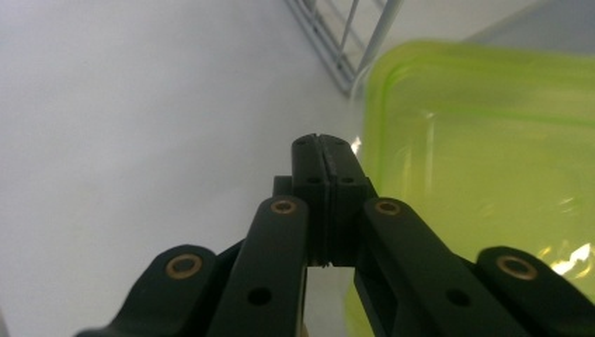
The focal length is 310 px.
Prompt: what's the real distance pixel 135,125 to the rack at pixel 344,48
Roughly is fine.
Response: 0.11 m

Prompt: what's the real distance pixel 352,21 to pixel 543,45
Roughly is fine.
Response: 0.11 m

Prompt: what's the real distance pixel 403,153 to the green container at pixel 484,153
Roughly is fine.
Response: 0.04 m

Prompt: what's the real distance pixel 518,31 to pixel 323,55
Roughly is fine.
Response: 0.11 m

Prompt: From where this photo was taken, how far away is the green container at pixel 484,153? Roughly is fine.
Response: 0.16 m

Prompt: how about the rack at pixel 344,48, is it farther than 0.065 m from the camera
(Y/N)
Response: Y

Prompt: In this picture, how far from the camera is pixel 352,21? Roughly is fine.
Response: 0.16 m

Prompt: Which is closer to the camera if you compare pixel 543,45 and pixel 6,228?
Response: Pixel 6,228

